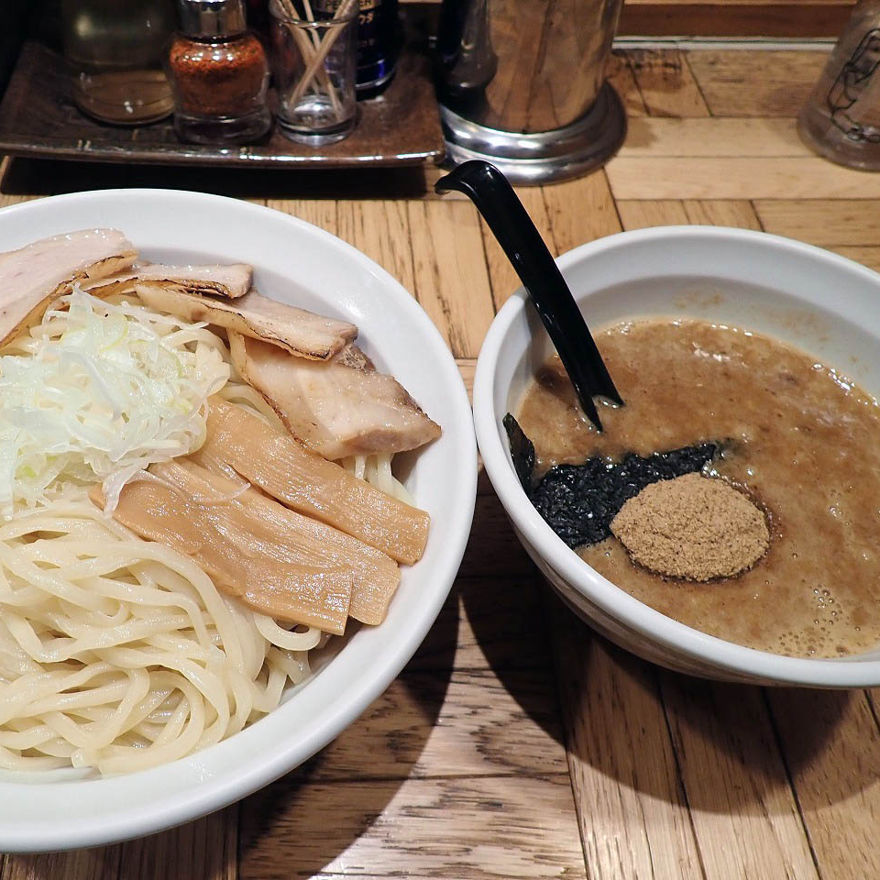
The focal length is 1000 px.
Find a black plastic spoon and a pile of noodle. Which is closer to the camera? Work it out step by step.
Black plastic spoon: at (538, 280), depth ≈ 35.2 cm
Pile of noodle: at (29, 591), depth ≈ 32.0 cm
Compare the depths: 32.0 < 35.2
Closer to the camera: pile of noodle
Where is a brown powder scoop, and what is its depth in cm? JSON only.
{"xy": [693, 529], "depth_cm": 32.2}
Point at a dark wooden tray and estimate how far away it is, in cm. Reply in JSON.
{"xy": [92, 141], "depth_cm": 50.2}
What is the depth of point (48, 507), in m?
0.33
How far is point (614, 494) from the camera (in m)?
0.34
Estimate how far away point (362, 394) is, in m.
0.35
